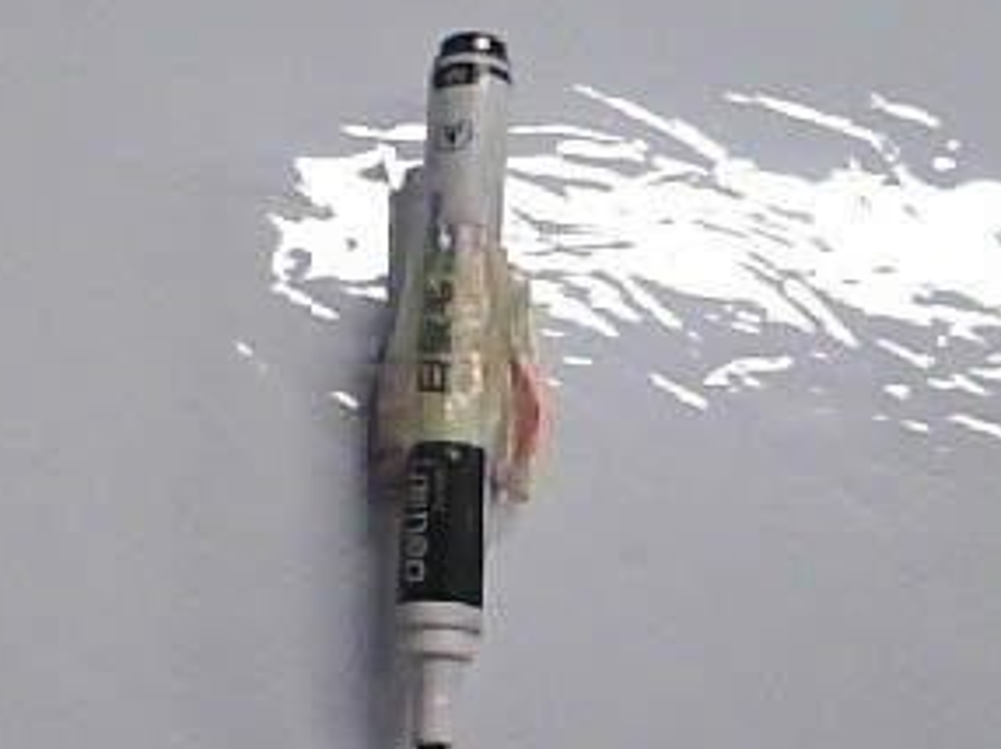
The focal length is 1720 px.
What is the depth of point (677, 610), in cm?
31.2
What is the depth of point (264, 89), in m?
0.342
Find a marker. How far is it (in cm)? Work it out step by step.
Location: (453, 271)
Opposite edges: (451, 36), (451, 743)
Apparent size = 743 - 36 = 707 px
True size ≈ 12.8 cm
Distance from the camera = focal length · true size / apparent size = 1720 · 12.8 / 707 = 31.1 cm
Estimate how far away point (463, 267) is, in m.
0.302
